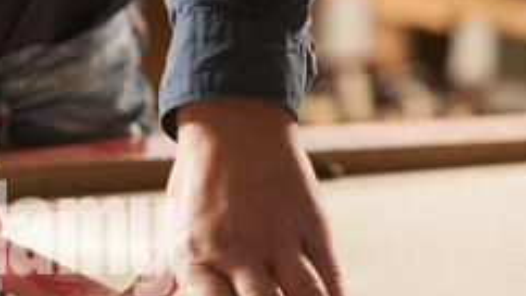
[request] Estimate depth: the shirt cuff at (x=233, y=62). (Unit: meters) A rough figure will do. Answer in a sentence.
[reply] The depth is 0.97 m.
